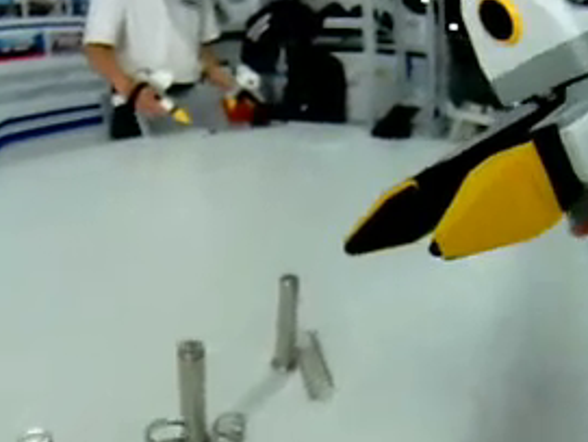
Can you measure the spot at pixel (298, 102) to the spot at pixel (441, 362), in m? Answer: 2.338 m.
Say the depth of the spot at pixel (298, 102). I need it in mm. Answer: 2504 mm.
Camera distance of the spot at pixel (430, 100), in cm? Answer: 327.0 cm.
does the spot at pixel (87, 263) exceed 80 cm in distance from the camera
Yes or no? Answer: No.
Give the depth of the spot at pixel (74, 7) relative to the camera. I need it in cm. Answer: 224.4 cm.
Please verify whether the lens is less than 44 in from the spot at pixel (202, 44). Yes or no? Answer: No.
